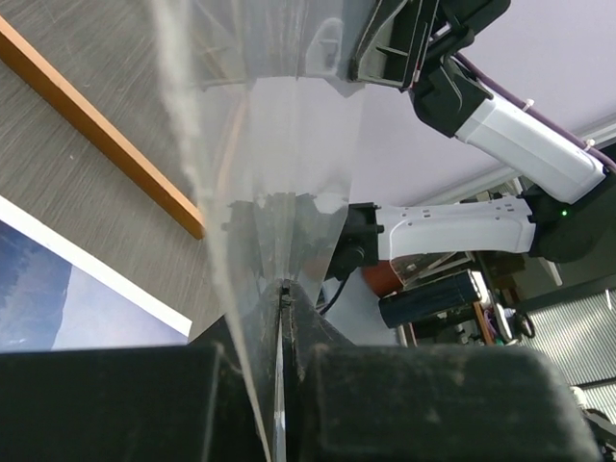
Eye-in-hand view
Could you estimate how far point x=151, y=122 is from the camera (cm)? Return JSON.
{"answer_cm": 47.5}
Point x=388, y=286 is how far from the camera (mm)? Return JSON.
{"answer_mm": 947}
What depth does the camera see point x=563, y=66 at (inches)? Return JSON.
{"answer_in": 29.3}
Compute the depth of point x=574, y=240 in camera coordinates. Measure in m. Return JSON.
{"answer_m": 0.521}
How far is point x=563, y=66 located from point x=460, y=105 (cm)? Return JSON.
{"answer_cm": 46.6}
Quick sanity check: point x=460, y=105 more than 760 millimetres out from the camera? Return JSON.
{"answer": false}
